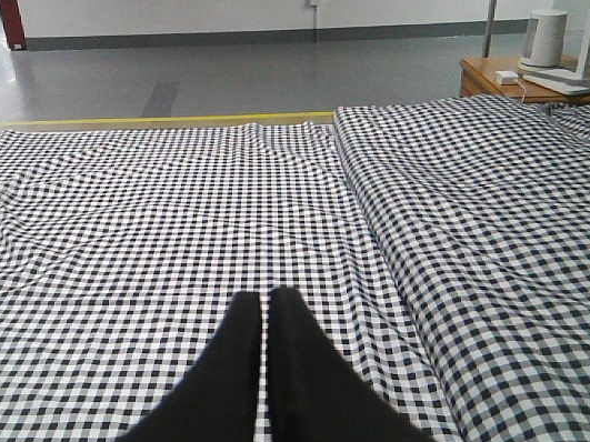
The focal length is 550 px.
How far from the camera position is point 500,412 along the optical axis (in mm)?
589

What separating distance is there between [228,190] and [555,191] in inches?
24.40

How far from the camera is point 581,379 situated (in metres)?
0.60

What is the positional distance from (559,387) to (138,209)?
0.80 meters

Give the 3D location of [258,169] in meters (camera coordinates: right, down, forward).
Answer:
(-0.084, -0.119, 1.265)

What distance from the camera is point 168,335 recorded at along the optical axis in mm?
776

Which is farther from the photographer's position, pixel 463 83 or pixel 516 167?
pixel 463 83

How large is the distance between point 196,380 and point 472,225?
2.827 ft

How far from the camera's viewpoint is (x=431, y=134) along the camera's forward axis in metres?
1.25

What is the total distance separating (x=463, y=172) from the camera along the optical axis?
3.585 ft

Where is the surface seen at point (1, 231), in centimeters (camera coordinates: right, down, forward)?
(-55.6, 2.0, 102.7)

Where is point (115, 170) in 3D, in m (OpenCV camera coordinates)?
(-0.422, -0.118, 1.272)

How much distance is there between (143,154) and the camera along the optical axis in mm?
1352

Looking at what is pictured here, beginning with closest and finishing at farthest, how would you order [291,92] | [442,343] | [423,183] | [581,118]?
[442,343]
[423,183]
[581,118]
[291,92]

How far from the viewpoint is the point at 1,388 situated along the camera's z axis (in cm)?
69.2

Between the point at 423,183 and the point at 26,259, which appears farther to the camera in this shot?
the point at 423,183

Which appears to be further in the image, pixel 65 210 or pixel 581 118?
pixel 581 118

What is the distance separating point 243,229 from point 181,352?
332 millimetres

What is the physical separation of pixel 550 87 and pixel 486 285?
1.24 metres

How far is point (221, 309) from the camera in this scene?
83.0cm

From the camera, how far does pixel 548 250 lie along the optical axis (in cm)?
81.5

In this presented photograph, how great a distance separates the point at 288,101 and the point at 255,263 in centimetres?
265.0

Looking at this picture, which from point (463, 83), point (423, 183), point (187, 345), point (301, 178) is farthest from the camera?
point (463, 83)
